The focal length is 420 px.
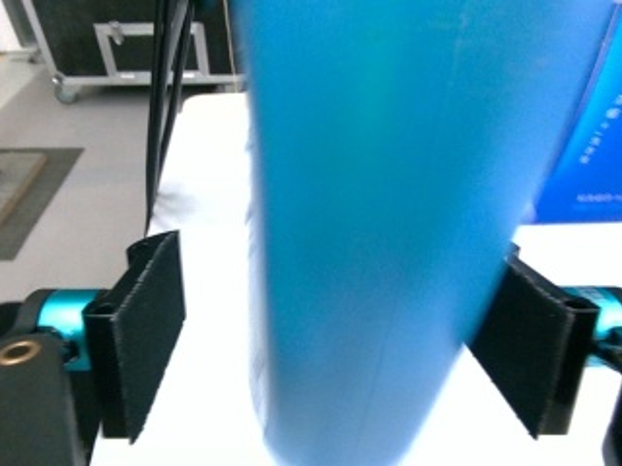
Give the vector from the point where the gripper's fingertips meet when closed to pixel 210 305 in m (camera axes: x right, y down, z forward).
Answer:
(-0.066, 0.043, 0.168)

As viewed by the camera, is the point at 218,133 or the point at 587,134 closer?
the point at 587,134

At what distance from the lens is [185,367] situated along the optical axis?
0.24 metres

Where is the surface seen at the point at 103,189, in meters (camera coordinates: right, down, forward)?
(-0.881, -0.186, 1.720)

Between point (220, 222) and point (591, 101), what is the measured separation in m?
0.27

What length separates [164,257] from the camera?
86 millimetres

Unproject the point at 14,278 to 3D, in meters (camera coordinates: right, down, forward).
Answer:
(-1.006, 0.155, 1.339)

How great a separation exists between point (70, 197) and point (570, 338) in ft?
6.30

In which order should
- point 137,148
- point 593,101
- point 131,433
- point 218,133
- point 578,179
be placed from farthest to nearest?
point 137,148
point 218,133
point 578,179
point 593,101
point 131,433

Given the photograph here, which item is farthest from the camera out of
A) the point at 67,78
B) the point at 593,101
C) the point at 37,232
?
the point at 67,78

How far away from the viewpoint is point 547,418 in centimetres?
7.4

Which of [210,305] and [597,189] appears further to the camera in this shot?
[597,189]

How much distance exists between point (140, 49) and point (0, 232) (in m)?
1.18

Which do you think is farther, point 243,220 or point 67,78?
point 67,78

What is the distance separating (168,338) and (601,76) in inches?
11.60

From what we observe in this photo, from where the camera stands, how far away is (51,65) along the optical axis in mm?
2213

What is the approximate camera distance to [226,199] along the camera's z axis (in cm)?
36.6

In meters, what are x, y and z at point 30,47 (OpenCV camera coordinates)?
(-2.137, -1.416, 3.005)

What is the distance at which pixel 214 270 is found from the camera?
0.995ft

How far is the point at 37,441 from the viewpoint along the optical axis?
43mm

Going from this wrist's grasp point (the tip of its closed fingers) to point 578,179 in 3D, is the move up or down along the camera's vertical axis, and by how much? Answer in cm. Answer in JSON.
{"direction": "up", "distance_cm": 4.5}

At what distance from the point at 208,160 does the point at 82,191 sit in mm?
1560

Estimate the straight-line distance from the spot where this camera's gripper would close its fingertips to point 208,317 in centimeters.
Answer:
18.0

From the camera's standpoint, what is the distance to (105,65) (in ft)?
7.17

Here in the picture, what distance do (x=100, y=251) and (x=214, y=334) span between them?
1366mm

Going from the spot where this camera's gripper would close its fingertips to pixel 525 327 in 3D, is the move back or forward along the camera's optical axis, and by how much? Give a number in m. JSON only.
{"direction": "back", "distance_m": 0.035}

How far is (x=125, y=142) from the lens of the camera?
2.00 meters
